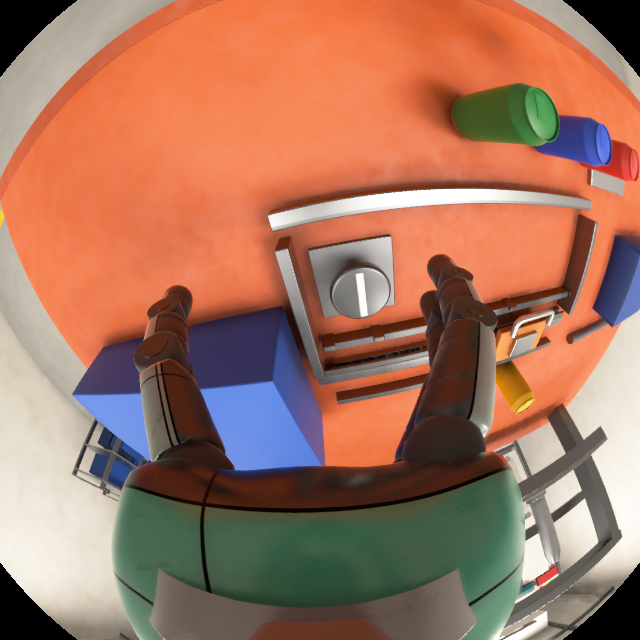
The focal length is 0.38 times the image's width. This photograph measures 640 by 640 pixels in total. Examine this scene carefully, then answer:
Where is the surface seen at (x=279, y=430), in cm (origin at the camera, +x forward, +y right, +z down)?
(27.3, -5.0, 13.6)

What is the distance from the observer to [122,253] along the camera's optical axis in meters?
0.253

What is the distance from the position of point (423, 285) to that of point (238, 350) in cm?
25.4

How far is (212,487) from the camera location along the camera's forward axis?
0.100ft

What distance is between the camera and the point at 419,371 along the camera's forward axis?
42.0cm

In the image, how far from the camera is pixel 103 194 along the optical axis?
19.8 centimetres

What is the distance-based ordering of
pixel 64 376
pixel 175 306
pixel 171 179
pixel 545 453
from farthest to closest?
pixel 545 453, pixel 64 376, pixel 171 179, pixel 175 306

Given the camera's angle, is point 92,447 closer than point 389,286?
No

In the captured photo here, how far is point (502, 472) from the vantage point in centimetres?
2.6

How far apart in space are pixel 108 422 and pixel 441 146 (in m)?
0.652

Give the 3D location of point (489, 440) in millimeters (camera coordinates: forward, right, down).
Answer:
(750, 709, 504)

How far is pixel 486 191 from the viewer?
20.6 centimetres

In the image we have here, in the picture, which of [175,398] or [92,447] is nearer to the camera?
[175,398]

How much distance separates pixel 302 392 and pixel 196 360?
15.4cm

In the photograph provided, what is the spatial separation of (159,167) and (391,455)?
880 mm

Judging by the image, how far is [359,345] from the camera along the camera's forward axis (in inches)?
13.43

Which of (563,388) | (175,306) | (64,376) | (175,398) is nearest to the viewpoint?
(175,398)

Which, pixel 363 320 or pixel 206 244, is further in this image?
pixel 363 320

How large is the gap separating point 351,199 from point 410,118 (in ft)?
0.404

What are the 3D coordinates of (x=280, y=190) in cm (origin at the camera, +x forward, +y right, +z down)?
(23.3, -4.3, -14.0)

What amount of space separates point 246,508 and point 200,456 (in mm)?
28

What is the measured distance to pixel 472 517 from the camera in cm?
2.1

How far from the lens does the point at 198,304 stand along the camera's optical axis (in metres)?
0.312
